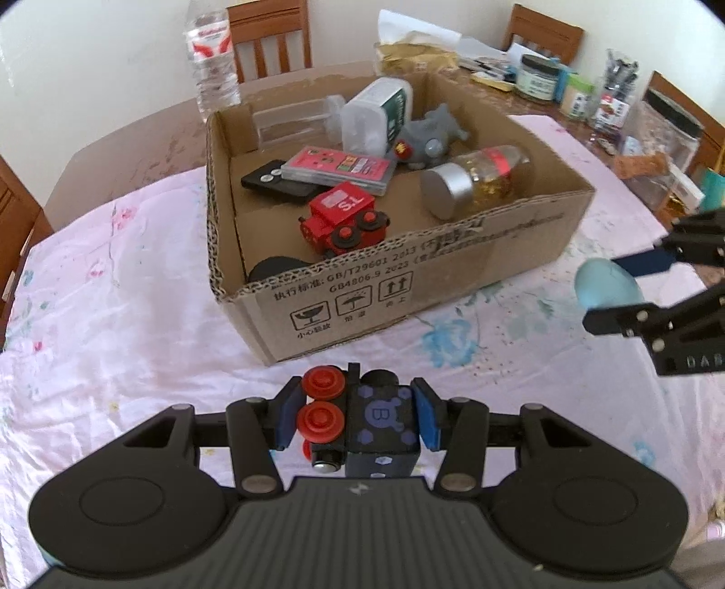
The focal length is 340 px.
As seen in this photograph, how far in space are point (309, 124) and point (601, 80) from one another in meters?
0.492

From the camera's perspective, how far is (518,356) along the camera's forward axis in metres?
0.205

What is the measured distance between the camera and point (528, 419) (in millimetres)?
84

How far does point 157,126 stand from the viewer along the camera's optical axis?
424mm

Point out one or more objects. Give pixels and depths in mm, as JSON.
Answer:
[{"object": "cardboard box", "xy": [408, 290], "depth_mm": 189}, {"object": "dark-blue toy train", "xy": [363, 419], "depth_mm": 129}]

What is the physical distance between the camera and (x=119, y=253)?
25.9 centimetres

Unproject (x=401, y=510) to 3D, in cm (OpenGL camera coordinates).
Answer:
(0.8, -3.7, -5.2)

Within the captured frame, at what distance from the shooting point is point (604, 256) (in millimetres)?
252

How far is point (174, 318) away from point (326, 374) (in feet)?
0.483

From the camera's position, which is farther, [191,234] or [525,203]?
[191,234]

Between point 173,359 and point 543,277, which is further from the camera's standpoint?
point 543,277

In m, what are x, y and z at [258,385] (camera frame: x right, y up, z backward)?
(-0.062, -0.049, -0.196)

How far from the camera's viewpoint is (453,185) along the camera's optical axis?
0.215 m

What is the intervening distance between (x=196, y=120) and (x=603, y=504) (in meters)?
0.570

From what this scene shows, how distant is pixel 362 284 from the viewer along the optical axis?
16.7 centimetres

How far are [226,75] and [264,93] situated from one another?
111 millimetres

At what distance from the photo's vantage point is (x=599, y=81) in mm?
357
